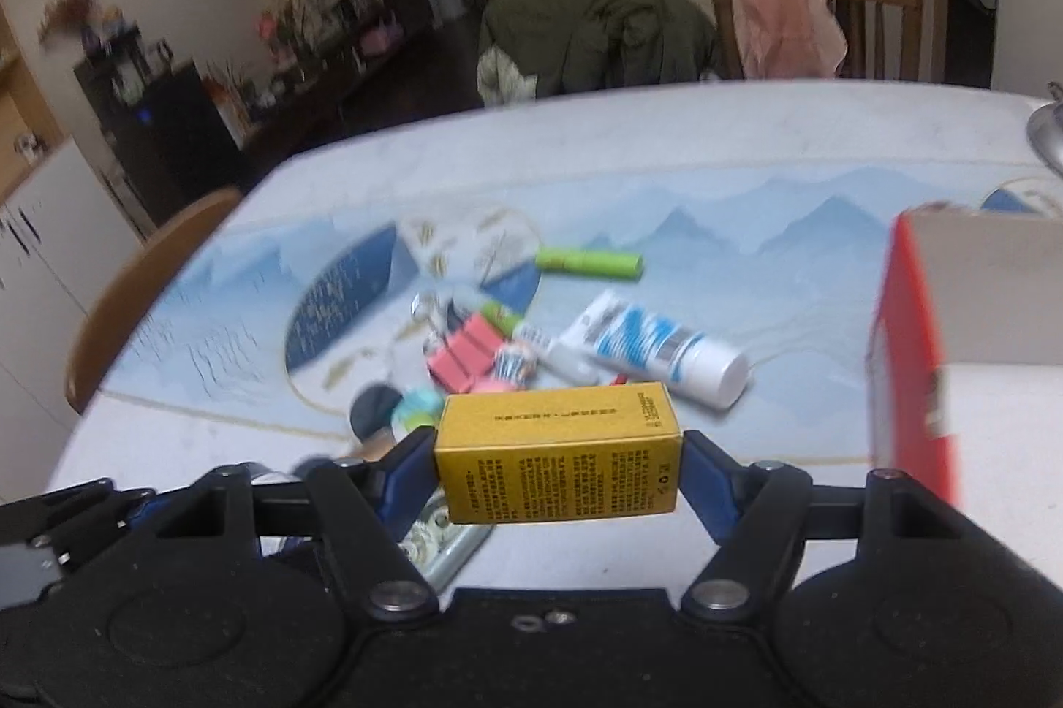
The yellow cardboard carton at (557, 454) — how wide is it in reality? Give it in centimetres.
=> 3.5 cm
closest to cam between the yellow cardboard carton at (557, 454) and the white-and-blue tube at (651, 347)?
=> the yellow cardboard carton
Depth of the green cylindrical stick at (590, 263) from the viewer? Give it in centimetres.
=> 40.2 cm
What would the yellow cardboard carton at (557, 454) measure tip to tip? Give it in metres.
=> 0.058 m
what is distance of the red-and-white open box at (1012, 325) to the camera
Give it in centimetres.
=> 23.6 cm
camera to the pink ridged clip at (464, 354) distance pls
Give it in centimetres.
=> 36.2 cm
